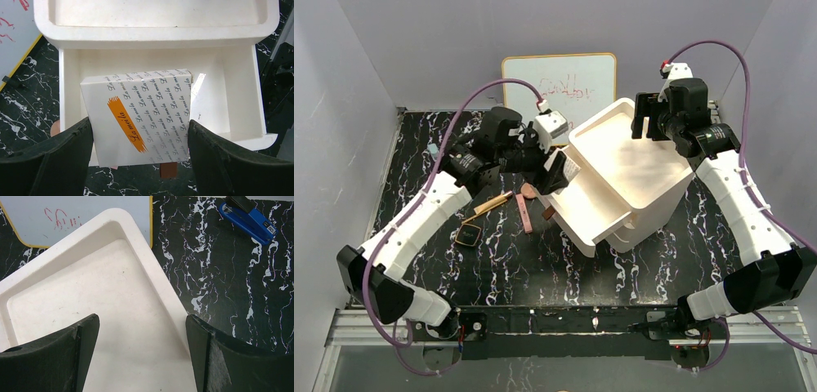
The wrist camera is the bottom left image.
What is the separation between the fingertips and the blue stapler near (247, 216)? Distance is 0.407 meters.
